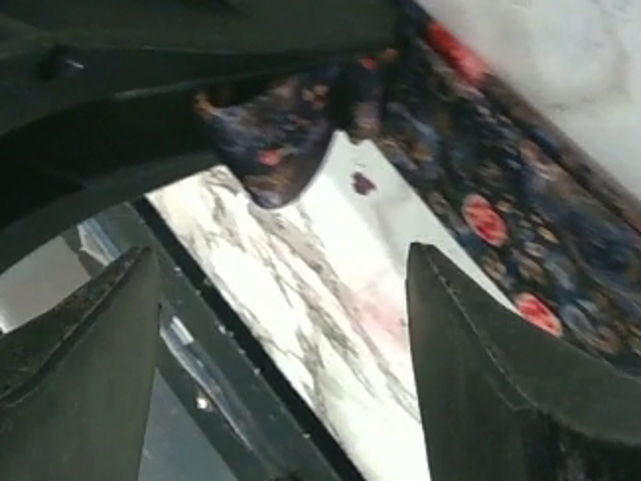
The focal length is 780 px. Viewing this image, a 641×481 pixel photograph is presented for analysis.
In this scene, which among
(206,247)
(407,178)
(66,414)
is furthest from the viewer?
(206,247)

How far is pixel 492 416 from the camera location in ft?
0.246

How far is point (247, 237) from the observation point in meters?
0.305

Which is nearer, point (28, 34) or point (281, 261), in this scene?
point (28, 34)

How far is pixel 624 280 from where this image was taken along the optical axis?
0.166 metres

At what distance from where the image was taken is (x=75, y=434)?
0.302 feet

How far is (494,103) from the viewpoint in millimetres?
171

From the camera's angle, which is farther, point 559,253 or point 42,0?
point 559,253

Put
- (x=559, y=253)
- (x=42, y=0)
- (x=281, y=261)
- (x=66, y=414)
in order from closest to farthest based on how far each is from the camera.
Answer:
(x=66, y=414), (x=42, y=0), (x=559, y=253), (x=281, y=261)

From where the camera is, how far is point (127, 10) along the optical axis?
152 mm

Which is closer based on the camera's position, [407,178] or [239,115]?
[239,115]

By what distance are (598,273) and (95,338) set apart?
0.113m

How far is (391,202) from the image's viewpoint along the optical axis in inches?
8.79

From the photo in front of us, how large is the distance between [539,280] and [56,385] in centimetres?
12.6

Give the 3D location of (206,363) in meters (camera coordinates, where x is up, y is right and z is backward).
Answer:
(-0.064, -0.061, -0.418)

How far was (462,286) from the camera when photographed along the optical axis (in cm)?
11.8

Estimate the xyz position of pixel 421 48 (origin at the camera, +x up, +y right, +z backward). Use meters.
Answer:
(0.045, 0.024, -0.178)

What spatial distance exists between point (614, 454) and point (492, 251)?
0.148m

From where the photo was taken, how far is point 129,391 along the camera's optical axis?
4.58 inches

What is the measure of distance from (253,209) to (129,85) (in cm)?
14.3

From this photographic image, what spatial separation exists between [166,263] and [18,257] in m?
0.222

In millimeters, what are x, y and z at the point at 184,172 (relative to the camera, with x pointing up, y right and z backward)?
(17, -33, -186)

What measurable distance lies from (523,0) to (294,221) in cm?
13.3
